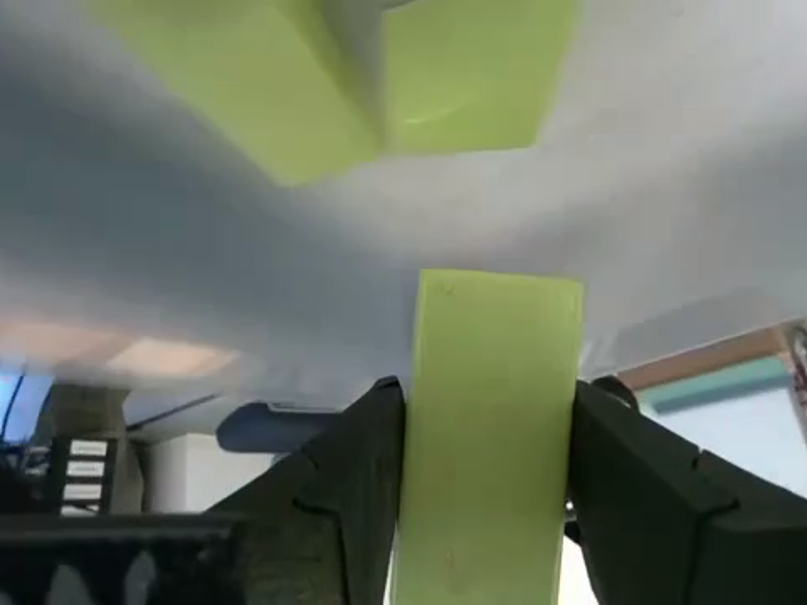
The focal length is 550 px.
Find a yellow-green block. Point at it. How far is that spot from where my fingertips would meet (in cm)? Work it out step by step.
Where the fingertips would meet: pixel (484, 402), depth ≈ 11.0 cm
Yellow-green block: pixel (498, 338), depth ≈ 8.9 cm
Ahead = object depth - fingertip depth = 8.9 - 11.0 = -2.1 cm
Right of the fingertips ≈ 0.1 cm
Down from the fingertips ≈ -1.4 cm
Straight-line distance = √(ahead² + right² + down²) = √((-2.1)² + 0.1² + (-1.4)²) = 2.5 cm
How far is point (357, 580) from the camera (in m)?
0.07
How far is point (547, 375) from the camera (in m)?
0.09
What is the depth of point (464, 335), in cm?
8.9
